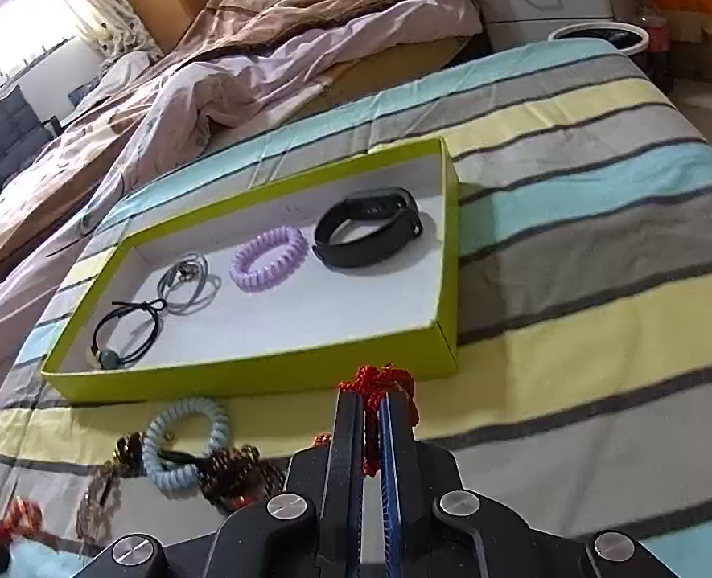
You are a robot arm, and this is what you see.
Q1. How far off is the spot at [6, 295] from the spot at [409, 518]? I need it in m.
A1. Just about 0.838 metres.

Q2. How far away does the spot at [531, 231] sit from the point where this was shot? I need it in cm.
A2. The depth is 24.3 centimetres.

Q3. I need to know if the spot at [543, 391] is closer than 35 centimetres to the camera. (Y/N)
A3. Y

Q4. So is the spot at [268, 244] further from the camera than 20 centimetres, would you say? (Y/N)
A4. Y

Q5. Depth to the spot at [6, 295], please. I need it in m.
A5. It's roughly 0.672 metres from the lens.

